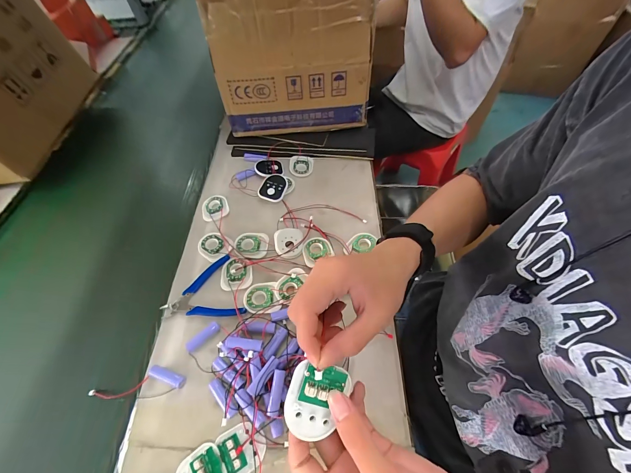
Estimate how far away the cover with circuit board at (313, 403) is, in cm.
22.3
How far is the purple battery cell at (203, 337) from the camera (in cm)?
39.6
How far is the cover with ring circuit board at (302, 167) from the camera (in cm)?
59.2
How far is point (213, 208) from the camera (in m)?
0.530
